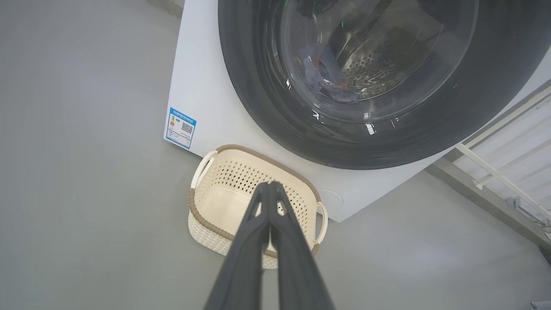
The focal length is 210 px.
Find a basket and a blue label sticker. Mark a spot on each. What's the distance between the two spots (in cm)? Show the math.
Basket: pixel (234, 168), depth ≈ 56.0 cm
Blue label sticker: pixel (181, 125), depth ≈ 53.1 cm
Gap across the image ≈ 17.1 cm
Depth gap = 56.0 − 53.1 = 2.9 cm
Distance = √(gap across the image² + depth gap²) = √(17.1² + 2.9²) = 17.3 cm
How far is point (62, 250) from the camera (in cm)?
34.7
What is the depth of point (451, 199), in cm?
121.2
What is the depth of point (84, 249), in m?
0.362
